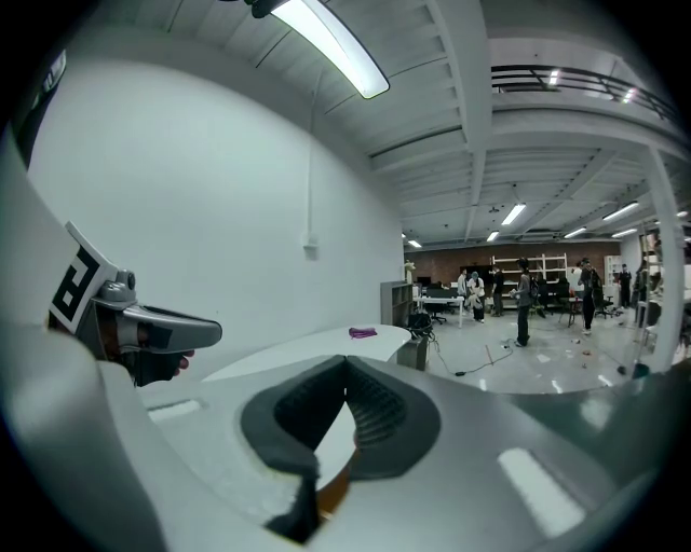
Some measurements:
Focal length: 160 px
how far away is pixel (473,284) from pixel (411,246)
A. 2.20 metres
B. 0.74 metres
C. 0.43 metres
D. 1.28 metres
A
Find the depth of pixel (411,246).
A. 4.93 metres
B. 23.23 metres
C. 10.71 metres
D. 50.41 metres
A
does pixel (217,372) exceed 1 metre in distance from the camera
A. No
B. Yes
A
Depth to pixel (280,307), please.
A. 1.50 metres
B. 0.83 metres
B
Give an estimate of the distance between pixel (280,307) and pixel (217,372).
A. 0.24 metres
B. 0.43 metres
B
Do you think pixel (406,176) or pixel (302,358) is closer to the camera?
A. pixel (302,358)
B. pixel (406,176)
A
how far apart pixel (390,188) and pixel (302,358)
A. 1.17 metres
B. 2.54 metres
B
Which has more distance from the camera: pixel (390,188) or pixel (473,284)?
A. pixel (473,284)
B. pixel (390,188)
A
